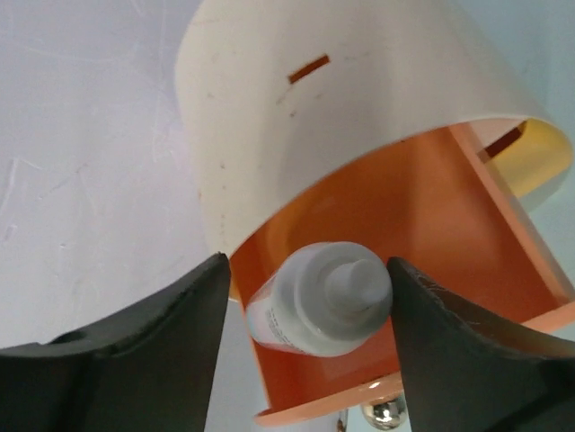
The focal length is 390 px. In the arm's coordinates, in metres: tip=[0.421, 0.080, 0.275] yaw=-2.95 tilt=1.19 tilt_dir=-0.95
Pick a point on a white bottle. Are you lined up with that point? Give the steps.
White bottle: pixel (320, 306)
Spot straight below the gripper: (525, 262)
Error right in the picture ≈ 0.021 m, after correcting for the viewing angle (in raw pixels, the point is left of the landing spot)
Error up in the picture ≈ -0.014 m
Picture right, in the arm's axes = (cos(yaw), sin(yaw)) = (cos(-2.95), sin(-2.95)) = (-0.982, -0.190)
Picture up, in the arm's axes = (-sin(yaw), cos(yaw)) = (0.190, -0.982)
Move = error right · picture right + error up · picture up = 0.021 · (-0.982, -0.190) + (-0.014) · (0.190, -0.982) = (-0.023, 0.010) m
New position = tip + move = (0.421, 0.080) + (-0.023, 0.010) = (0.398, 0.090) m
Distance to move = √((-0.023)² + 0.010²) = 0.025 m
Lined up (within 0.02 m)? 0.025 ≥ 0.02, so no
